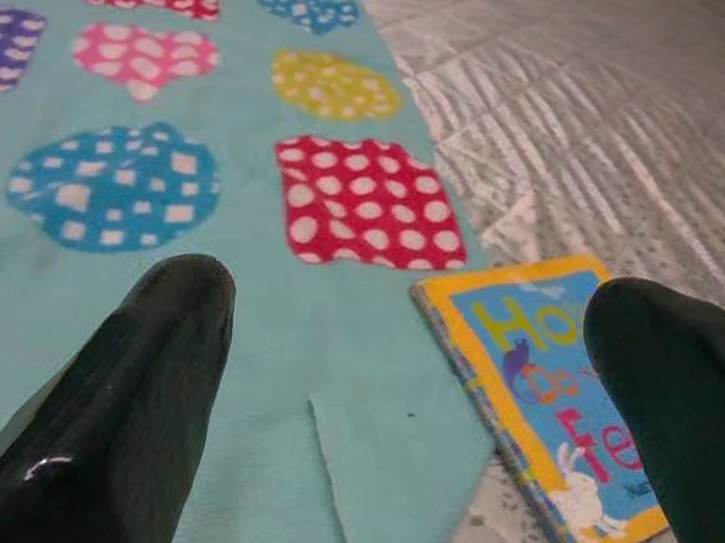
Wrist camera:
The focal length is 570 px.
In this image, the depth of the point at (479,329) is roughly thirty-seven centimetres.
Seen from the camera, of the point at (298,278) and the point at (620,104) the further one is the point at (620,104).
The depth of the point at (70,232) is thirty-five centimetres.
The point at (238,483) sits twenty-six centimetres from the camera.
Measured from the camera, the closer of the point at (373,424) and the point at (564,61) is the point at (373,424).
From the point at (564,61) to the point at (479,329) it is fifty-five centimetres.
